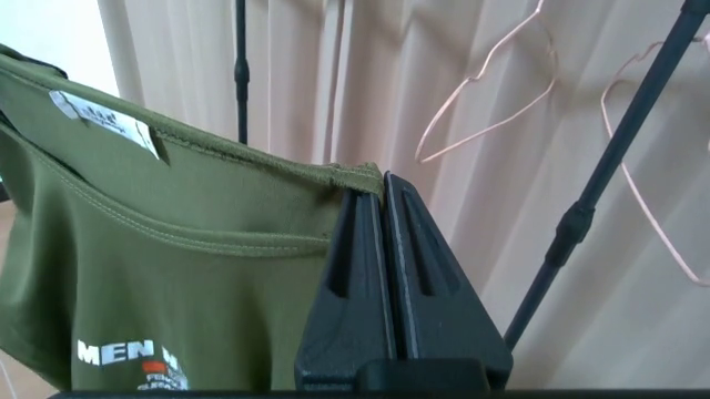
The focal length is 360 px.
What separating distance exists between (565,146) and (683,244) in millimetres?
234

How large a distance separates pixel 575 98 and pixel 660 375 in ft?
1.811

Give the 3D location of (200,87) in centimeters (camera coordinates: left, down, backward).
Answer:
(46.3, -34.4, -108.8)

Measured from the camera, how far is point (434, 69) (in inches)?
26.14

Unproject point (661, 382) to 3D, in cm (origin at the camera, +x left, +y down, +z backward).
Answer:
(-58.5, 34.7, -67.7)

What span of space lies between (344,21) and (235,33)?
33.0 centimetres

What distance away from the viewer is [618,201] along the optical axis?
1.948ft

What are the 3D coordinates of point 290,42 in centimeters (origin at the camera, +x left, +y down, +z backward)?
(13.8, -34.5, -78.7)

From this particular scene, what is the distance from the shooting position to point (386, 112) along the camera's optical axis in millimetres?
797

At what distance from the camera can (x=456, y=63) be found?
0.634 meters

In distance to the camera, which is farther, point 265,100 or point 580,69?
point 265,100

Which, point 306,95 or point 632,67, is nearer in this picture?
point 632,67

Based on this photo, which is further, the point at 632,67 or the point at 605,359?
the point at 605,359

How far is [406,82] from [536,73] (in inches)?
9.35

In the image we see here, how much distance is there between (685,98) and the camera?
49.4 centimetres

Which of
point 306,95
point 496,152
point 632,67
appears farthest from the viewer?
point 306,95

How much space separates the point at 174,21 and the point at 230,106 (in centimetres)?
28.3

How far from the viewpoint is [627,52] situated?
50.7cm

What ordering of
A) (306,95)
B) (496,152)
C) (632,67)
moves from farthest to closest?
1. (306,95)
2. (496,152)
3. (632,67)

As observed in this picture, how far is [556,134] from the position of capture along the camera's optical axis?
610mm

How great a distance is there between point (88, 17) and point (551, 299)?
5.702ft

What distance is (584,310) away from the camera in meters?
0.708

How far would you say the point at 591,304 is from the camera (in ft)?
2.274
